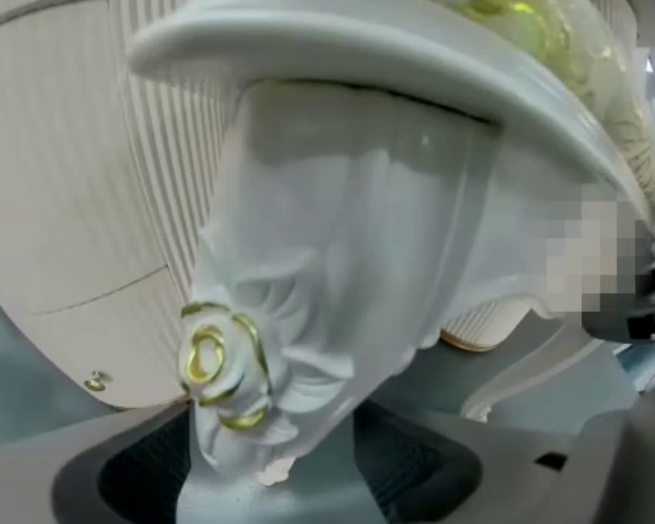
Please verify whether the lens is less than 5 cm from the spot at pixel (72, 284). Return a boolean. False
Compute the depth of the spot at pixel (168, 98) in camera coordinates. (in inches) In camera coordinates, the spot at pixel (168, 98) has a depth of 5.1 in.
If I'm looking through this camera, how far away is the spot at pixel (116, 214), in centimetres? The spot at pixel (116, 214) has a depth from the camera of 12.4 cm.
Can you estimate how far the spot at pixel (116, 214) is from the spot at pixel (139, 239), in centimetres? The estimated distance from the spot at pixel (116, 214) to the spot at pixel (139, 239) is 2.7 cm.
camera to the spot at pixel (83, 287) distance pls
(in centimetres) Relative to the camera, the spot at pixel (83, 287) sits at a depth of 11.9 cm.
